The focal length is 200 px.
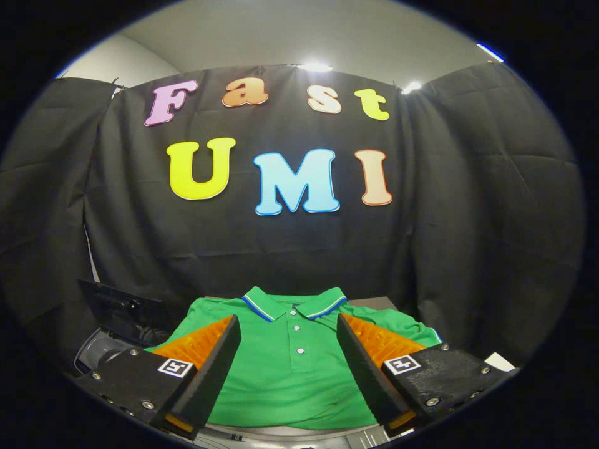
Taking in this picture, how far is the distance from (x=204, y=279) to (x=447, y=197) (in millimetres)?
1111

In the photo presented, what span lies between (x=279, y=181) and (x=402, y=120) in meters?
0.73

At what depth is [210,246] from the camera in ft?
2.68

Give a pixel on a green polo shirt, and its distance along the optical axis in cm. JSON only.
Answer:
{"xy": [292, 368], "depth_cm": 18.0}

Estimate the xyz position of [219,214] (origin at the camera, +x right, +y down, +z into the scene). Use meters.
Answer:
(-0.338, -0.053, 0.825)

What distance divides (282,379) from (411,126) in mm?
1137

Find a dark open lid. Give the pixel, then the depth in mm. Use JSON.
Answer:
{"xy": [126, 308], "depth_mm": 310}

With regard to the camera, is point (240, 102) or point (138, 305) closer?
point (138, 305)

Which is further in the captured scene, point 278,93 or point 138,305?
point 278,93

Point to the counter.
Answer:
(286, 431)

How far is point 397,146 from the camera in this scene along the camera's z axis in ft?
2.71

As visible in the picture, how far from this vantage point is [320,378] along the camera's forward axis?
162mm

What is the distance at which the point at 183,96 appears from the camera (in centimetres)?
71.2

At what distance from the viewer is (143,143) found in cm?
68.6

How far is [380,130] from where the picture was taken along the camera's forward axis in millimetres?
828

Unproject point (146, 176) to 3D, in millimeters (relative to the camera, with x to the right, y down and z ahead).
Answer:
(-686, -259, 715)

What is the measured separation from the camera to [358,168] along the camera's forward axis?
0.83 metres

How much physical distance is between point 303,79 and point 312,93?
0.445 ft

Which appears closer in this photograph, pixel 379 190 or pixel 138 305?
pixel 138 305

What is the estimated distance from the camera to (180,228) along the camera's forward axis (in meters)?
0.78

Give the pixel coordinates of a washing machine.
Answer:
[102, 350]
